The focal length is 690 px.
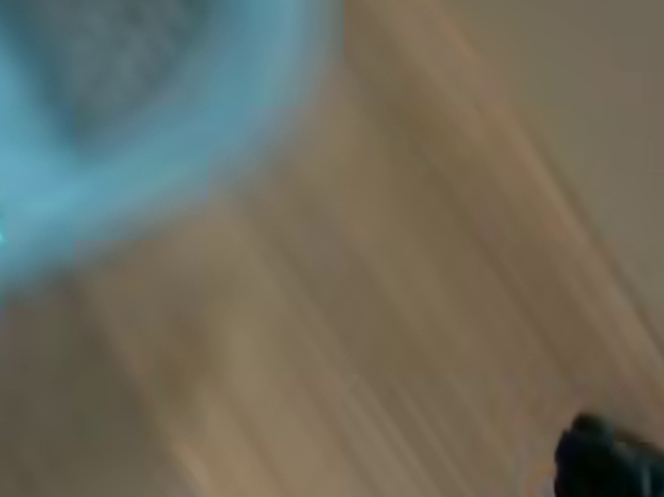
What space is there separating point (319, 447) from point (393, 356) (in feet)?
0.285

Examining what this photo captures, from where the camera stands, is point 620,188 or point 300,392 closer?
point 300,392

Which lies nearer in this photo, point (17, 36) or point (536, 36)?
point (17, 36)

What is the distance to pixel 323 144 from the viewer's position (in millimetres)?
531

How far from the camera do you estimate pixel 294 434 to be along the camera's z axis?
1.559ft

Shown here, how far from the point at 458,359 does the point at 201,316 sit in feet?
0.661

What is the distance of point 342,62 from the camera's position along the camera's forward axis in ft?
1.814

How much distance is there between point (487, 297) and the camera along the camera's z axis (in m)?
0.565

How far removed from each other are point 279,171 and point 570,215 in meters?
0.254

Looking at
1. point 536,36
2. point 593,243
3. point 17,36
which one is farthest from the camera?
point 593,243

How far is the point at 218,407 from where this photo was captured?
0.456 meters

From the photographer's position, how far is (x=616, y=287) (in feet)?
2.014

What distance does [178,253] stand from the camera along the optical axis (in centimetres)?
46.4

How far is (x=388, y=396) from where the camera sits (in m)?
0.512

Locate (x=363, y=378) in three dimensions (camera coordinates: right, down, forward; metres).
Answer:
(0.020, 0.092, 0.506)

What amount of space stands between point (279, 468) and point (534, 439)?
0.206 m

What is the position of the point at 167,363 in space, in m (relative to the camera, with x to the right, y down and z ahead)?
(-0.109, 0.076, 0.446)

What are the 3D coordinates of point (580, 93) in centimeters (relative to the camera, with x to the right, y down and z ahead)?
(17.9, -11.5, 53.5)

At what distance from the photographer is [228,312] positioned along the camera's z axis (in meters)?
0.472

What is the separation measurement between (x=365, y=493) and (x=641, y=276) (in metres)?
0.284

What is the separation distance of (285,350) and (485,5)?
0.310m

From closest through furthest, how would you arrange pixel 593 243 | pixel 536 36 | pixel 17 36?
pixel 17 36 < pixel 536 36 < pixel 593 243

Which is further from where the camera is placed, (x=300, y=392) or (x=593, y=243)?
(x=593, y=243)
